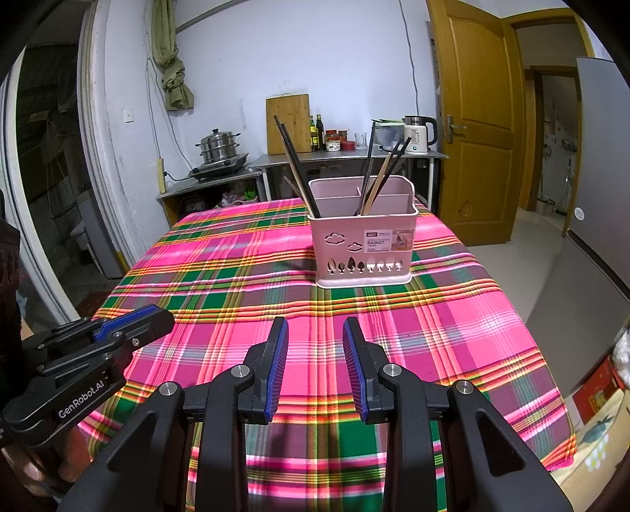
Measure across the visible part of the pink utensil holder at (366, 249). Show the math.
Real size ≈ 13.9 cm
Edges: (312, 234), (414, 228)
Size in the image = √((414 - 312)² + (234 - 228)²) = 102 px
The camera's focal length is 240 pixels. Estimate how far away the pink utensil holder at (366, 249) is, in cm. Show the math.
Depth = focal length · real size / size in the image = 240 · 13.9 / 102 = 32.7 cm
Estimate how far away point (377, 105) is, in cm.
145.0
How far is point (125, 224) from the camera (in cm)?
110.6
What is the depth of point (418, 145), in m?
1.195
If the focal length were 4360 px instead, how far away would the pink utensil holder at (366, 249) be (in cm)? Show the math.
Depth = focal length · real size / size in the image = 4360 · 13.9 / 102 = 594.2 cm
